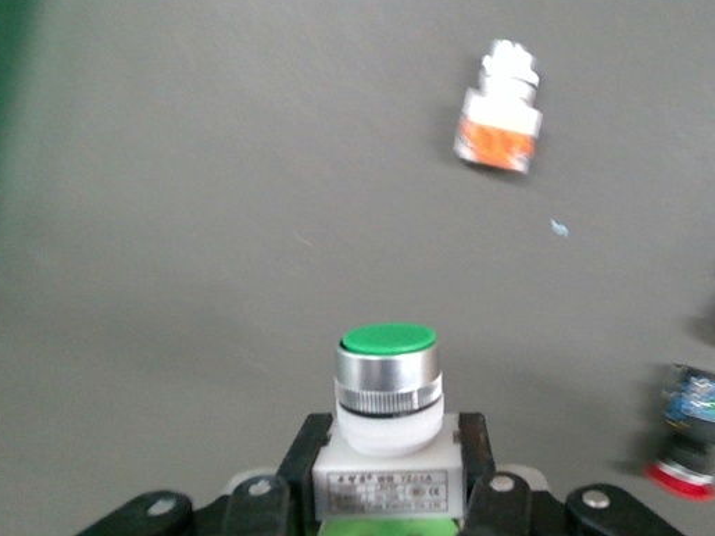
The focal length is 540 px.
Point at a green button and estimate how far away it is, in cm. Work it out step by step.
Position in the image: (385, 338)
Edges: (342, 338), (435, 338)
Size in pixels = 435 - 342 = 93 px
Real size ≈ 2.4 cm
Depth = focal length × real size / size in pixels = 540 × 2.4 / 93 = 13.9 cm
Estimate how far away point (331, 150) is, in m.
0.324
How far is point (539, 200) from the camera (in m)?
0.328
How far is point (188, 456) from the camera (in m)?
0.354
